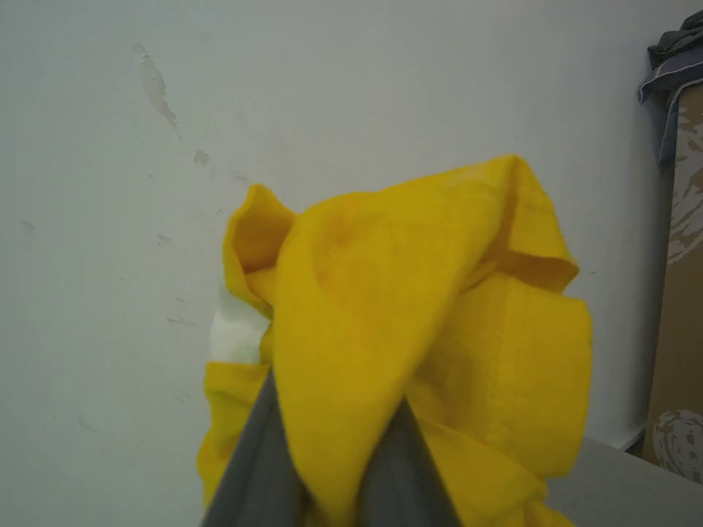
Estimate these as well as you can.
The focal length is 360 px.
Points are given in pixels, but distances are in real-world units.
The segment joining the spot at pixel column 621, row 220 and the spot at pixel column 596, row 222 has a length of 9.1 centimetres.
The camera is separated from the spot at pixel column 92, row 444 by 38.2 centimetres.
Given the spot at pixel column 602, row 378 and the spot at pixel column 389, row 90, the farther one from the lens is the spot at pixel column 602, row 378.
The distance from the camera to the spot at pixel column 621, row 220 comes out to 76.3 centimetres.
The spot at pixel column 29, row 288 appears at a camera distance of 33.8 centimetres.
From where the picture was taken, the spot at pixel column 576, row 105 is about 64.4 centimetres away.
